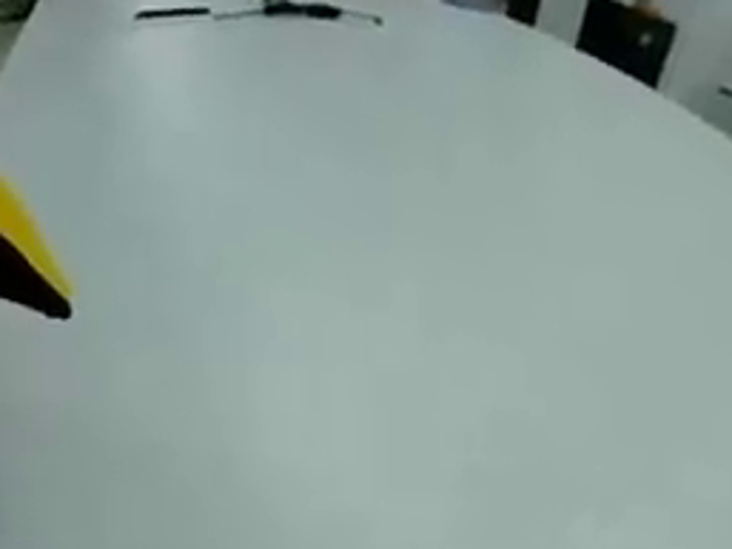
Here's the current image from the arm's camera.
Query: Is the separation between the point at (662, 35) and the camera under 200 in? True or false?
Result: True
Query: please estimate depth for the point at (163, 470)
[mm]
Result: 207 mm
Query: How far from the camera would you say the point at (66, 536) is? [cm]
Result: 17.5 cm
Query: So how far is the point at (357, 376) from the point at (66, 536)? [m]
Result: 0.143 m
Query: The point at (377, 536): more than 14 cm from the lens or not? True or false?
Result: True
